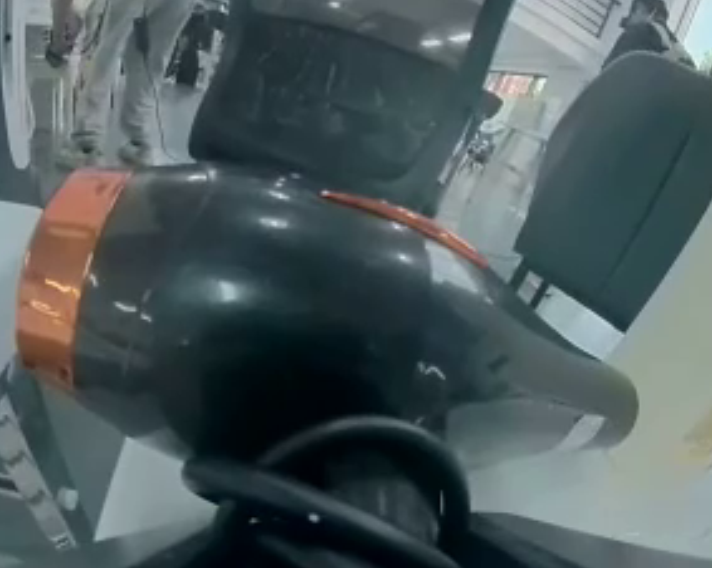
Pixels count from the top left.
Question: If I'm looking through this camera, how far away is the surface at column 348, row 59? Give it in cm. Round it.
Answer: It's about 59 centimetres away.

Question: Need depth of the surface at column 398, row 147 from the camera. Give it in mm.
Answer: I'd say 626 millimetres.

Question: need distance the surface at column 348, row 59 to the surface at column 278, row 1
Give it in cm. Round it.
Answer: Close to 16 centimetres.

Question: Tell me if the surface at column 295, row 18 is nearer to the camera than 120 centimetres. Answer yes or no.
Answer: yes

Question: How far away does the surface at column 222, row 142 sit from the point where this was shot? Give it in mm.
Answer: It's 647 millimetres away.

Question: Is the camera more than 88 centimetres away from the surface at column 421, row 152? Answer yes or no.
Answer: no

